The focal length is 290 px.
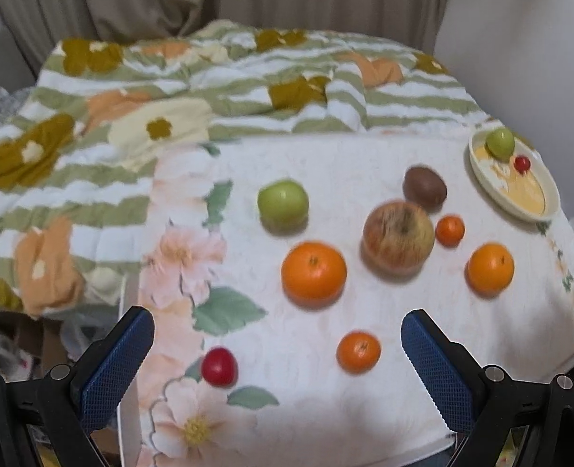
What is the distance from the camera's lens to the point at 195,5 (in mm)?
909

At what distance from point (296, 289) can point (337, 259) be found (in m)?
0.045

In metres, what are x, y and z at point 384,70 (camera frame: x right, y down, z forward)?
(0.343, -0.561, 0.873)

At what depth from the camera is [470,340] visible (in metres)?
0.253

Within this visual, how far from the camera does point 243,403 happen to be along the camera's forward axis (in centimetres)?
22.2

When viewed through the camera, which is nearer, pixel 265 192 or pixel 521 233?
pixel 265 192

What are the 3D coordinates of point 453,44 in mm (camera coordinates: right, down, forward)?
(801, -890, 1021)

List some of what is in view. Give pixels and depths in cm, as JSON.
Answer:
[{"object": "mottled apple", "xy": [398, 234], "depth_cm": 25.7}, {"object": "green apple", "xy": [282, 204], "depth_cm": 28.6}, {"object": "red cherry tomato", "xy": [219, 366], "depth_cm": 21.9}, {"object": "brown kiwi", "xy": [425, 185], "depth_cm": 31.8}, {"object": "white floral cloth", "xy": [329, 421], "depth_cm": 21.5}]

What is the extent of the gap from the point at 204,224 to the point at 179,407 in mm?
194

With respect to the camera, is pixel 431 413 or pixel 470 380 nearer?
pixel 470 380

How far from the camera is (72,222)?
52.4 cm

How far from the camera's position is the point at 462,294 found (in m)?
0.282

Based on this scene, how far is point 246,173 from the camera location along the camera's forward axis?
36.4 cm

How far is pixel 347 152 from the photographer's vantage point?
1.291 ft

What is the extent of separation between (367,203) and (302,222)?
0.280ft

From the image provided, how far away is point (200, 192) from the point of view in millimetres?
343

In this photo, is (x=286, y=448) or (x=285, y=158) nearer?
(x=286, y=448)

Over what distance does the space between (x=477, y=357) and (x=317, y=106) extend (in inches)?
24.38
